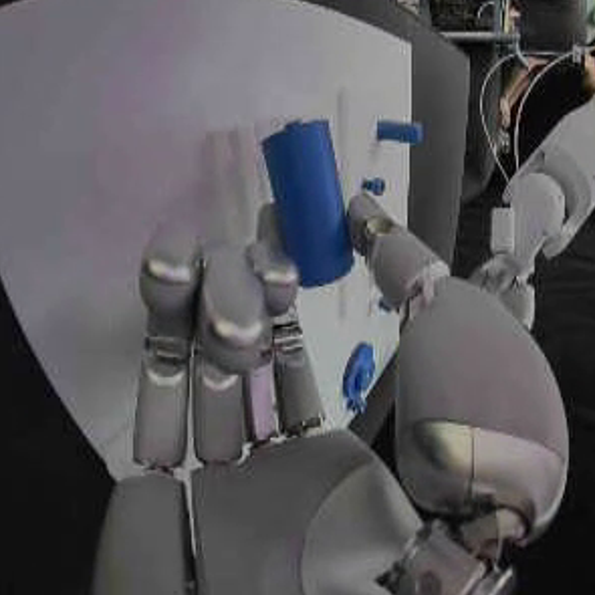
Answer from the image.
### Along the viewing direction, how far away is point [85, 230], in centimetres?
9.9cm.

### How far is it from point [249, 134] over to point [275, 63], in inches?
1.6in.

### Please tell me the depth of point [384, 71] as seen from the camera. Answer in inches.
8.7in.

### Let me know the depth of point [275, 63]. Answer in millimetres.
142mm.

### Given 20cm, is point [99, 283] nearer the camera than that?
Yes.

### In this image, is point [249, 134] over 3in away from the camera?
Yes.

